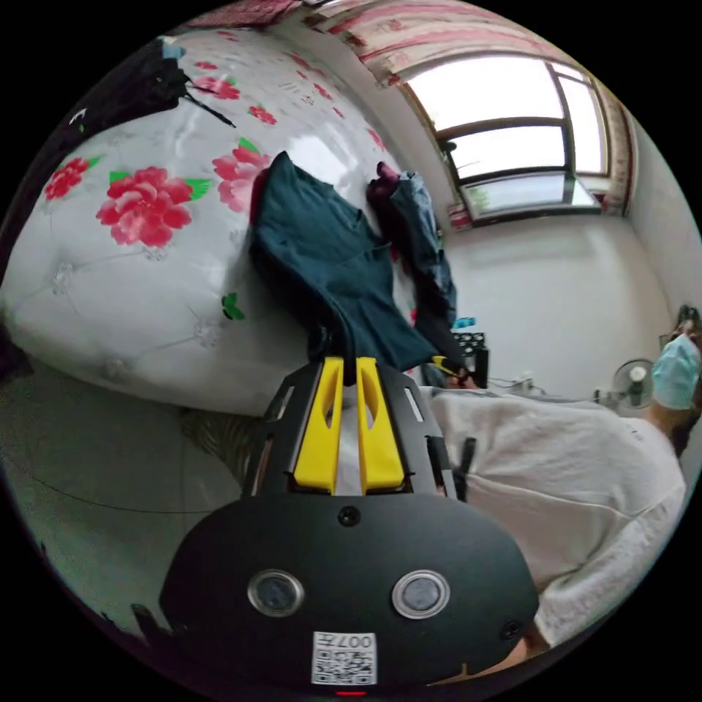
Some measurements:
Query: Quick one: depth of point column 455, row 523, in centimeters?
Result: 4.3 centimeters
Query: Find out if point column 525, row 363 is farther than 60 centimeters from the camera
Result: Yes
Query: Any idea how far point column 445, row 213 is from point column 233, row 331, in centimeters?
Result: 243.2 centimeters
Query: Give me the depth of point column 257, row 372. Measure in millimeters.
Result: 263 millimeters
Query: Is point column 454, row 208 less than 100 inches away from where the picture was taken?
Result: Yes
